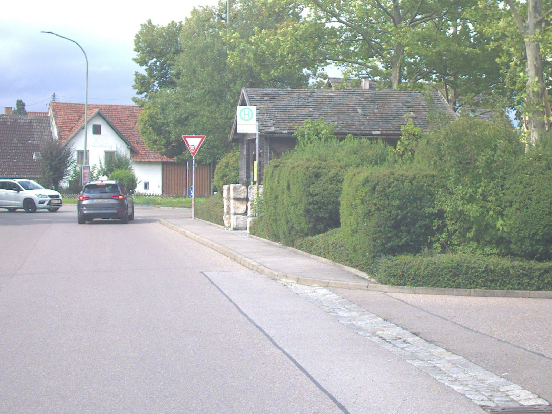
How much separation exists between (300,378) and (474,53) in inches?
1134

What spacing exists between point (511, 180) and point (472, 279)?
1418mm

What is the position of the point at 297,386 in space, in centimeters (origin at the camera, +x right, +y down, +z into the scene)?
(16, 136, 901)

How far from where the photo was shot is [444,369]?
9.72m

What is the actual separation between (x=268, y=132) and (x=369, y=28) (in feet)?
32.1

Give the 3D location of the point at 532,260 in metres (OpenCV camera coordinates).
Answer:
(3.38, 0.70, 15.54)

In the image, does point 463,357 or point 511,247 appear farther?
point 511,247

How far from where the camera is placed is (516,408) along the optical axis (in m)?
8.23

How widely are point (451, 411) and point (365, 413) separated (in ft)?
1.92

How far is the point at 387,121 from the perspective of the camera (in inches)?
1197

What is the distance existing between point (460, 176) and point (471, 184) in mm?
201

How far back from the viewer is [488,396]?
859 centimetres

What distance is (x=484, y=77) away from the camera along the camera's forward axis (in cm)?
3859

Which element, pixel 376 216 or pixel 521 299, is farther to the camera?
pixel 376 216

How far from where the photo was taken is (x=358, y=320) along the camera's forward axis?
43.6ft

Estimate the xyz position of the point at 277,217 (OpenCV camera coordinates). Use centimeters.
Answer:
(3, 22, 2575)

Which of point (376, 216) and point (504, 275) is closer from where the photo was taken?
point (504, 275)

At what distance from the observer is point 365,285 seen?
54.1 feet

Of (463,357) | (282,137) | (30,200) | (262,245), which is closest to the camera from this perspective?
(463,357)

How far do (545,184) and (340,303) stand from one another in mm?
3047

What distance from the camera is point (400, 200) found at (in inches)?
650

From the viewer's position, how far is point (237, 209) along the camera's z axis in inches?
1339

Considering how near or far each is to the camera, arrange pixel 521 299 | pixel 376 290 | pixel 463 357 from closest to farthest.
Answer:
pixel 463 357, pixel 521 299, pixel 376 290
